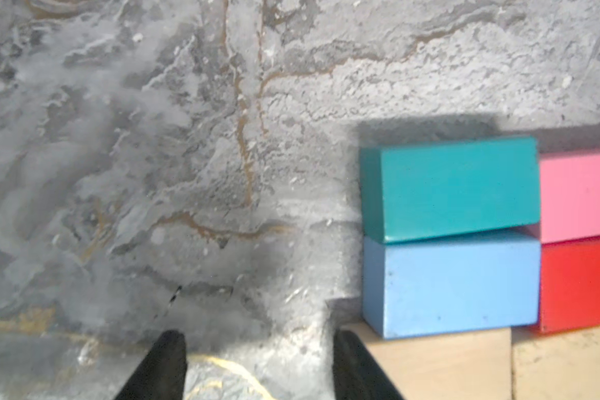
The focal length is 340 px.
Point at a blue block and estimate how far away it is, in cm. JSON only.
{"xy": [448, 284], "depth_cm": 11.5}
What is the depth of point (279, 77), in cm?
11.8
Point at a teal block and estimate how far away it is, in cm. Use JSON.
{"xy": [448, 185], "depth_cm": 11.4}
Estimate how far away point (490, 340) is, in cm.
11.9
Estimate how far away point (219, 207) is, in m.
0.116
